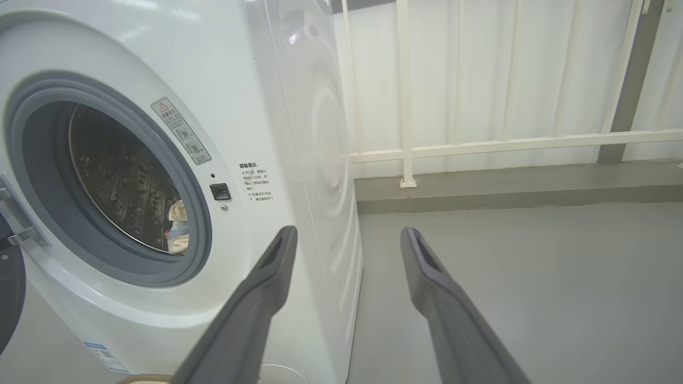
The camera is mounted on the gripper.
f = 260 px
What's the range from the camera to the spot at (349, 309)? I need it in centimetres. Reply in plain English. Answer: Looks like 54.8 cm.
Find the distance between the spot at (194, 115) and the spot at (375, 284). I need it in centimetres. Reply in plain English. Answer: I get 62.2 cm.
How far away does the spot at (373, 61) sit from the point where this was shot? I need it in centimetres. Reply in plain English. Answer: Around 93.2 cm.
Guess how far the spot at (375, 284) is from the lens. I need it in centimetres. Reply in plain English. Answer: Approximately 72.3 cm.
